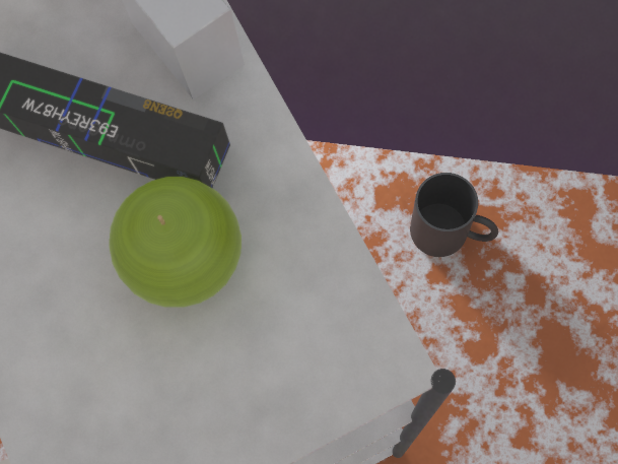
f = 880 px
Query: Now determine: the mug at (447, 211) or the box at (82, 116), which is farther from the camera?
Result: The mug
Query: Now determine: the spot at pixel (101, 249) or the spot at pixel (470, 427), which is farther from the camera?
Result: The spot at pixel (470, 427)
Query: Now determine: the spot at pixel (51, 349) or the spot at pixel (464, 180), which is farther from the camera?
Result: The spot at pixel (464, 180)
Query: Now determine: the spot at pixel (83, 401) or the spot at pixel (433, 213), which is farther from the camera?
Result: The spot at pixel (433, 213)
